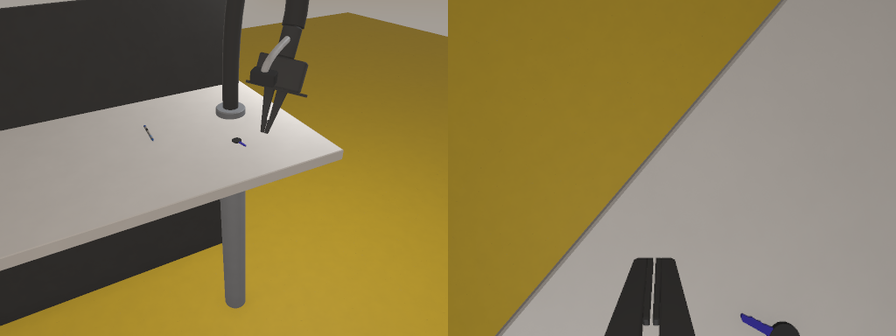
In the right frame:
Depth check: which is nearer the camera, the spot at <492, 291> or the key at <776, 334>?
the key at <776, 334>
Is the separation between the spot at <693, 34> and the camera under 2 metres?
yep
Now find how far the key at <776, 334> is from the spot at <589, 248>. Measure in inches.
6.1 inches
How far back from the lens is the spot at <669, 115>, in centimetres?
112.3 centimetres
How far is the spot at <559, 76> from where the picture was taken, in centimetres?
106.4 centimetres
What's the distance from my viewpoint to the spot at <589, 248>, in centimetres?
22.4 centimetres
